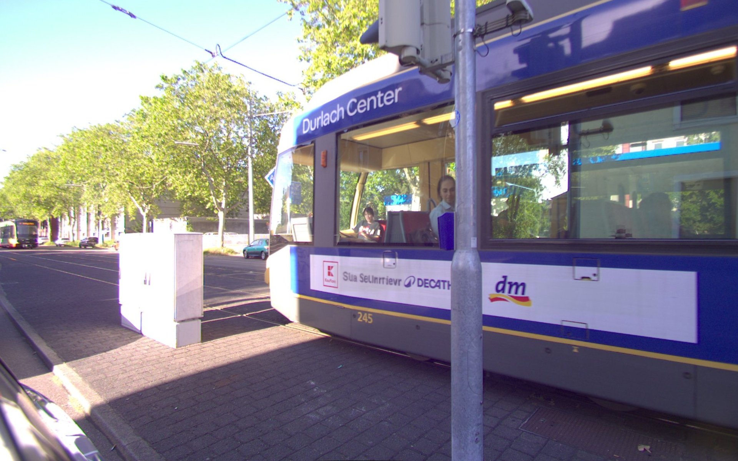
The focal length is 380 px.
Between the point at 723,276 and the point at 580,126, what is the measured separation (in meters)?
1.22

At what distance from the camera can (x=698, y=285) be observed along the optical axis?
2231 mm

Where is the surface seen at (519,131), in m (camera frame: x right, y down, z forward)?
(2.09, -1.26, 5.12)

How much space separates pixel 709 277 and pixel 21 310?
10264 mm

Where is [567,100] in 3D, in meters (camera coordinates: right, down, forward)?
(1.44, -0.88, 2.71)

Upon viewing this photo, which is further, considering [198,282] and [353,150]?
[353,150]

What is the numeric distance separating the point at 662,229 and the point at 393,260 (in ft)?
6.76

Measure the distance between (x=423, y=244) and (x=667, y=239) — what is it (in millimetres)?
2123

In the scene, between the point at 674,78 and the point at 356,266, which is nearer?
the point at 674,78

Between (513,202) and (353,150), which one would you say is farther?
(353,150)

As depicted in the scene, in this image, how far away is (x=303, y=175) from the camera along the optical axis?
470 cm

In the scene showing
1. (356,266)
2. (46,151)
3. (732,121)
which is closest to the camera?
(732,121)

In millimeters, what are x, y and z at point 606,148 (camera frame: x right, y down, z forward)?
(1607, -518, 2535)

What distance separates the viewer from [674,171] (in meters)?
2.29

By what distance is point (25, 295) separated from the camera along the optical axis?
954cm

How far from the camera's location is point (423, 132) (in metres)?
3.36

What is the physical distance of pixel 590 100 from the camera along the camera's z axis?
2560 millimetres

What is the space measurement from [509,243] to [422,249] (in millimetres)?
2421

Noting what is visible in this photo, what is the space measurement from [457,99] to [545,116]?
3.94 ft

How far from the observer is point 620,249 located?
8.13 ft

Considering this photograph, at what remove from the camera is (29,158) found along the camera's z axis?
216ft

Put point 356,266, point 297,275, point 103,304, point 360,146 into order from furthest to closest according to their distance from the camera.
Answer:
point 103,304 > point 360,146 > point 297,275 > point 356,266

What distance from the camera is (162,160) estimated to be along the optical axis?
30.5 metres
